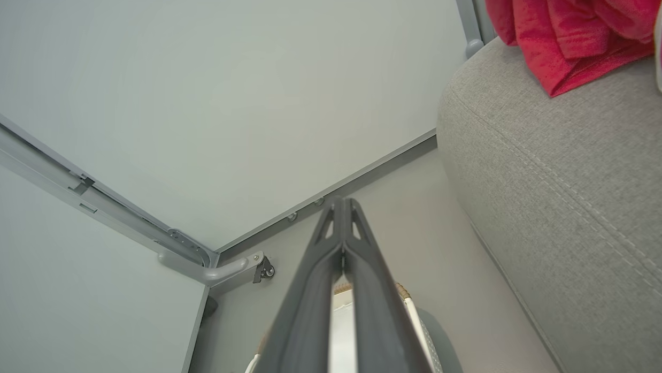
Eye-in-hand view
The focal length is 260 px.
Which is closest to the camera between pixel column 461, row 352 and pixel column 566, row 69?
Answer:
Pixel column 566, row 69.
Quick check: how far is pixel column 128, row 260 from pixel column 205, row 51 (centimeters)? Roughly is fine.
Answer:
54cm.
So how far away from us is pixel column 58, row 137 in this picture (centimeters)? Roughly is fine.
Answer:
61cm.
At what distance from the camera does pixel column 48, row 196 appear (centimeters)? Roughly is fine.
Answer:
55cm.
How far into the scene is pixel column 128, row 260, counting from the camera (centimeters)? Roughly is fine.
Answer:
64cm.
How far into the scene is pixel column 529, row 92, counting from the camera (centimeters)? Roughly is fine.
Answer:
24cm.
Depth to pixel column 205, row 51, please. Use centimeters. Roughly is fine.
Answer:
54cm.
